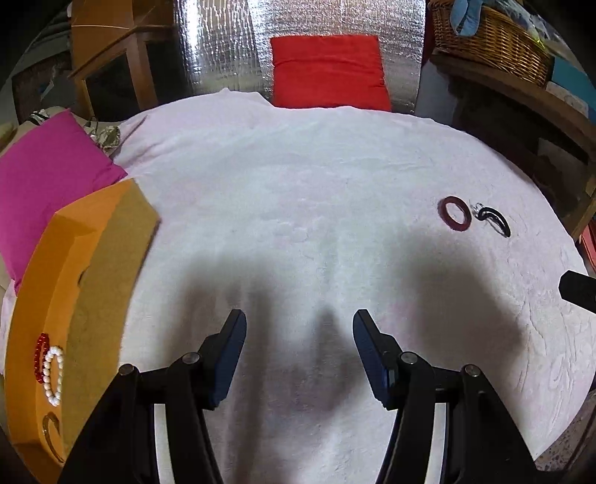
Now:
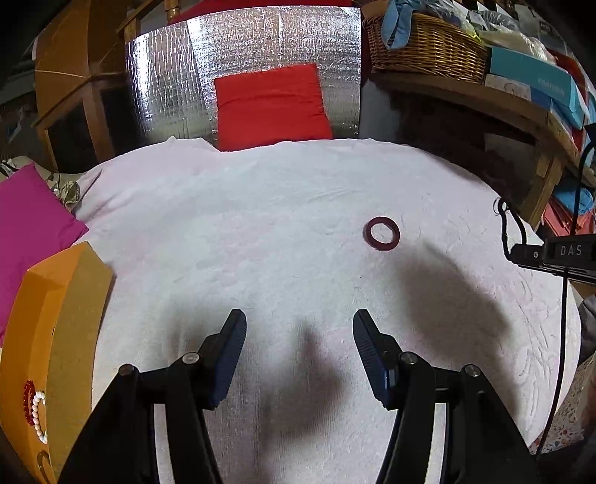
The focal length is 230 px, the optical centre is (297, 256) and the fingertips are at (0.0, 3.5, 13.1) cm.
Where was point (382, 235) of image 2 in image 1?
[455, 215]
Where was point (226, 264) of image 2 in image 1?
[296, 218]
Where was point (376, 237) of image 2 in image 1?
[451, 215]
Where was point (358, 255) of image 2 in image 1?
[434, 231]
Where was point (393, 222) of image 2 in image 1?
[465, 204]
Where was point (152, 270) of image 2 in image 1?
[205, 218]
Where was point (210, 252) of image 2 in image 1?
[276, 205]
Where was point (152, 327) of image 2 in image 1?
[199, 281]
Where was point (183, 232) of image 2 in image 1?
[241, 182]
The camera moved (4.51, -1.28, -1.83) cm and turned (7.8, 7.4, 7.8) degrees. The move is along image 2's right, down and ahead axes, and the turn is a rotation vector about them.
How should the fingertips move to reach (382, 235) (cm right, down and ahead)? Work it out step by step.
Match in image 1: (455, 215)
Lens distortion: too large to triangulate
Depth ≈ 26.7 cm
Right of the camera ≈ 10.5 cm
Down from the camera ≈ -2.6 cm
From the fingertips = (right, down, depth) - fingertips = (10.5, -2.6, 26.7) - (0.0, 3.5, 13.1) = (10.5, -6.1, 13.6) cm
Between the fingers? no
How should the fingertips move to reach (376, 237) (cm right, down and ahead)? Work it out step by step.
Match in image 1: (451, 215)
Lens distortion: too large to triangulate
Depth ≈ 26.5 cm
Right of the camera ≈ 9.6 cm
Down from the camera ≈ -2.4 cm
From the fingertips = (right, down, depth) - fingertips = (9.6, -2.4, 26.5) - (0.0, 3.5, 13.1) = (9.6, -5.9, 13.4) cm
Between the fingers? no
